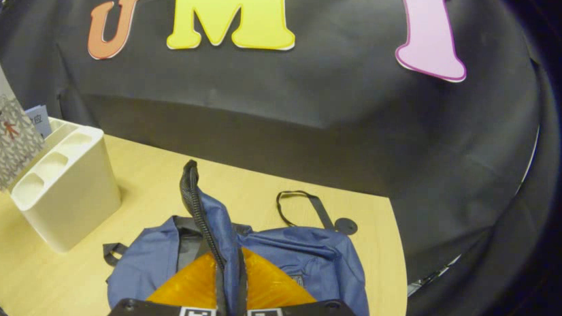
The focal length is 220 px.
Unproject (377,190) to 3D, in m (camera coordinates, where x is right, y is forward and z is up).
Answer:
(0.270, 0.555, -0.098)

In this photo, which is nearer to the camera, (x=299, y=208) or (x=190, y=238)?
(x=190, y=238)

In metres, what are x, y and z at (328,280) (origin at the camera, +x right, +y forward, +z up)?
(0.086, 0.287, -0.213)

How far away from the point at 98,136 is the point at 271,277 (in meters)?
0.403

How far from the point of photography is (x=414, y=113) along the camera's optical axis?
42.7cm

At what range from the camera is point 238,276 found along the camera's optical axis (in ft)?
0.332

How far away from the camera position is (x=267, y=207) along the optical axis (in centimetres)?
48.6

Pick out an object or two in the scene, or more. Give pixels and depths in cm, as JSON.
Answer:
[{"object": "bookshelf", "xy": [69, 195], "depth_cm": 23.5}, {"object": "schoolbag", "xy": [300, 266], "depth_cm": 30.6}]

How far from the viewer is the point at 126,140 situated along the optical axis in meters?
0.674

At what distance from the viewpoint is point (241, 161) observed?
1.985 feet

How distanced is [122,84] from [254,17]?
535mm

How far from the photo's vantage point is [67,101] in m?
0.706

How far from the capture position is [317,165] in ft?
1.829

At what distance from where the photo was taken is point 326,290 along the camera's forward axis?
269mm

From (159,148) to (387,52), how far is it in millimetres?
745

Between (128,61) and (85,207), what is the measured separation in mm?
578

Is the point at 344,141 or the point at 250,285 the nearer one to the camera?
the point at 250,285
